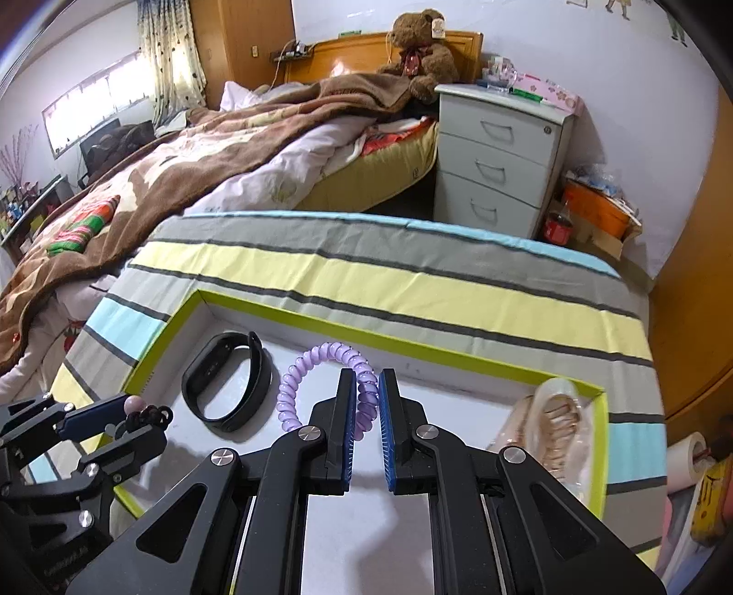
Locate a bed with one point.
x=220, y=151

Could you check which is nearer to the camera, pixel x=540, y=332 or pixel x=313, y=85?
pixel x=540, y=332

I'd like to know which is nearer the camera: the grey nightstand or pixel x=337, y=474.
pixel x=337, y=474

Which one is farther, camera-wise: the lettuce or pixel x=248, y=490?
I don't see the lettuce anywhere in the frame.

